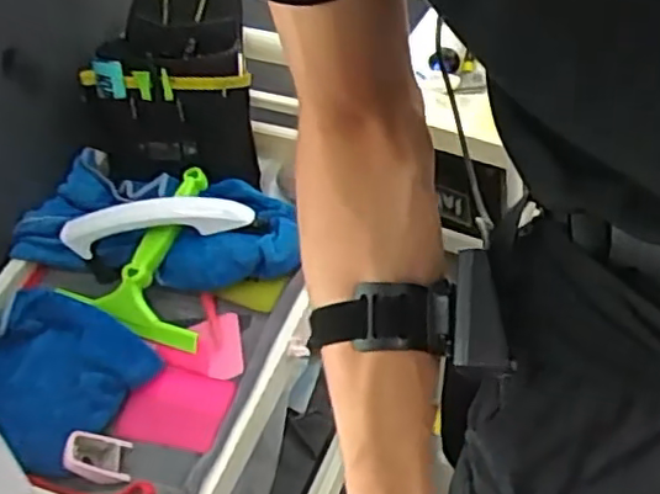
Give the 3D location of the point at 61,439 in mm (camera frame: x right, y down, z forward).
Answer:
(-233, 174, 693)

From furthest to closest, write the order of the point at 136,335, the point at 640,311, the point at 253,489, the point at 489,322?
the point at 253,489 → the point at 136,335 → the point at 489,322 → the point at 640,311

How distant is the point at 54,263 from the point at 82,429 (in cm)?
21.0

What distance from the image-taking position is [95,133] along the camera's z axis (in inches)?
35.78

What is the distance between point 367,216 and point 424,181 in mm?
43

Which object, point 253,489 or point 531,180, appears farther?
point 253,489

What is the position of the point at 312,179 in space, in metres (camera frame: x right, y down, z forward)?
(-0.007, -0.035, 0.406)

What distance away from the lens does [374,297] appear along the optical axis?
380mm

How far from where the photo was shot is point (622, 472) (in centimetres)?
39.3

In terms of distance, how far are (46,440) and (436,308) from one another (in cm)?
44.1

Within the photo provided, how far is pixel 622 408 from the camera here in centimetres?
37.6

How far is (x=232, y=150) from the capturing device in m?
0.855

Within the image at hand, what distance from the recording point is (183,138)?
0.846 metres

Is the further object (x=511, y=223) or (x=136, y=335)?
(x=136, y=335)

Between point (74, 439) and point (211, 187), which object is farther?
point (211, 187)

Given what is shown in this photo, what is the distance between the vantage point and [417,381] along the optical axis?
376mm

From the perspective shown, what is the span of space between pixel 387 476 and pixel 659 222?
0.179 metres

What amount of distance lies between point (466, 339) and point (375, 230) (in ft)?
0.247

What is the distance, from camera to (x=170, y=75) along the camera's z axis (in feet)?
2.716

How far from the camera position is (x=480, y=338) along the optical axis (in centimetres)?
38.1

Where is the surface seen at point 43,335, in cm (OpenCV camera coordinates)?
(-27.2, 9.1, 77.6)

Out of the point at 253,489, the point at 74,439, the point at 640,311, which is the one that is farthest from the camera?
the point at 253,489

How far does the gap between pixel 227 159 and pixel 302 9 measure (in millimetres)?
514
